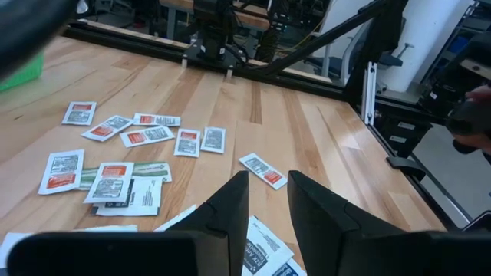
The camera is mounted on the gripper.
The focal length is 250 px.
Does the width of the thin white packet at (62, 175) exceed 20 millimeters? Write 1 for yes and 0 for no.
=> 1
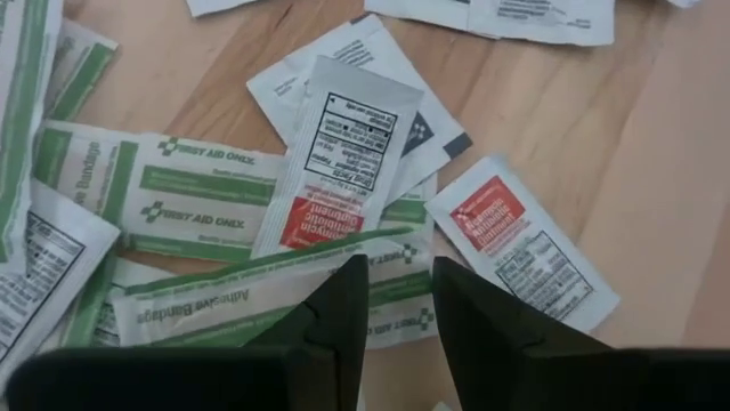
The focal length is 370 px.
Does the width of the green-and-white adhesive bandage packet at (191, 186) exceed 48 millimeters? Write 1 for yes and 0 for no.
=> 0
